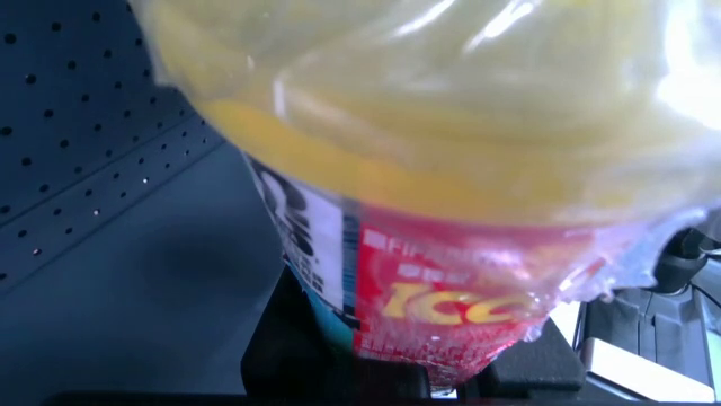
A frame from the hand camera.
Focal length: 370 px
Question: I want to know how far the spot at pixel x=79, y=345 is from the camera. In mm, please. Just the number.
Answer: 247

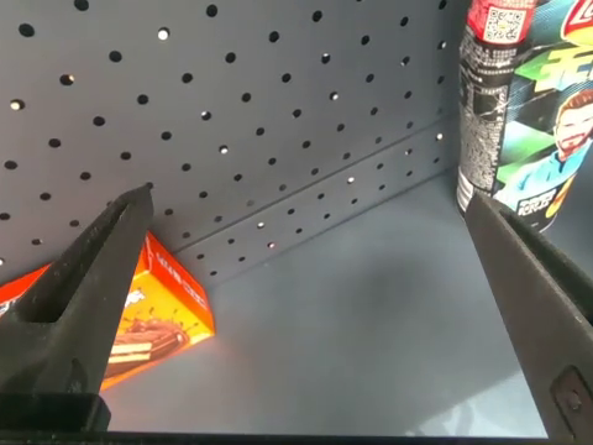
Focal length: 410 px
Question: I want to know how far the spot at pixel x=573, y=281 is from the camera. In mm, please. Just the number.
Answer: 89

